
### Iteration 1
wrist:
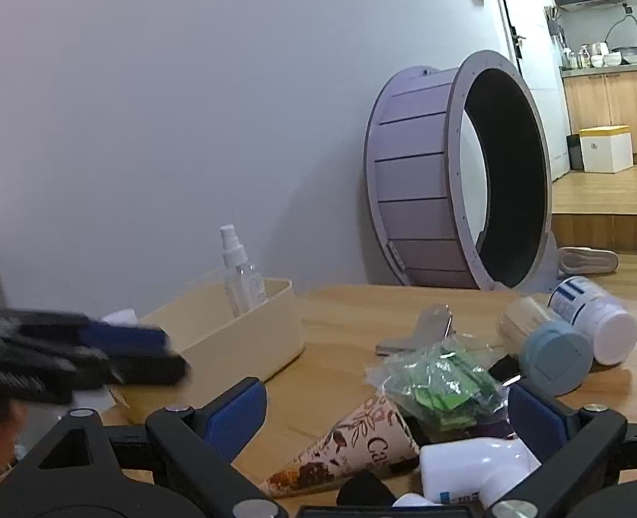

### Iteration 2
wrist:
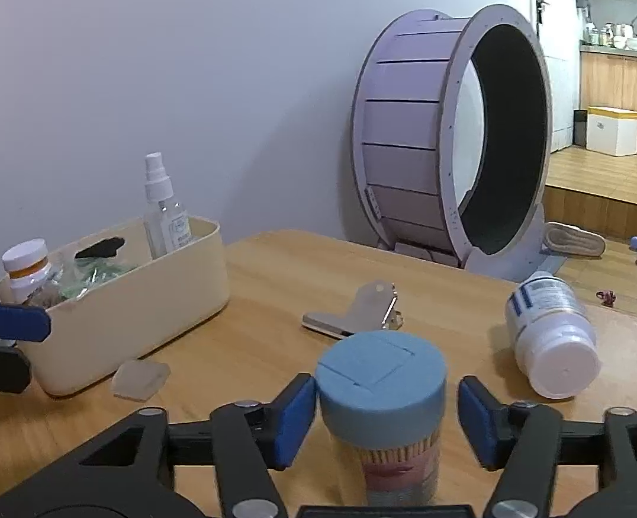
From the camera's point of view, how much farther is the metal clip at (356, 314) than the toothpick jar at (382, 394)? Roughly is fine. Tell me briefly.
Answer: Roughly 19 centimeters.
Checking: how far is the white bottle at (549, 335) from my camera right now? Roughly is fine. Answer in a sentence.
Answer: Its depth is about 22 centimeters.
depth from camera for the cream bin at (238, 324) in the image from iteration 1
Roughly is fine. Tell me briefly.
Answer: Approximately 37 centimeters.
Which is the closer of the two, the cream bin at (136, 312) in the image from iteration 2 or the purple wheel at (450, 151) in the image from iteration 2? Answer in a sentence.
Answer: The cream bin is closer.
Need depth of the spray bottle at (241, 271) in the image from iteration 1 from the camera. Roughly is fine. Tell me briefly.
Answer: Estimated at 42 centimeters.
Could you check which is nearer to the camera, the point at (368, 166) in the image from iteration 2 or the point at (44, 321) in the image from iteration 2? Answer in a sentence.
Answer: Pretty sure it's the point at (44, 321) in the image from iteration 2.
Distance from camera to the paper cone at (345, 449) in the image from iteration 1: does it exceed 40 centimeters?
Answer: no
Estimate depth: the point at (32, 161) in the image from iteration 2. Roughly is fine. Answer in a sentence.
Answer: That's 73 centimeters.
